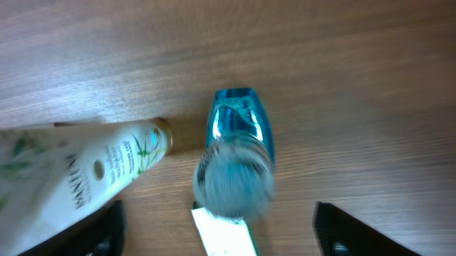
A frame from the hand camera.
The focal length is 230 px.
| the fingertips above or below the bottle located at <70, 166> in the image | Below. |
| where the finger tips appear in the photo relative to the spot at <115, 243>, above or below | Above. |
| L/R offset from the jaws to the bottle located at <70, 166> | 9 cm left. |
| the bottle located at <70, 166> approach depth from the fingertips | 3 cm. |
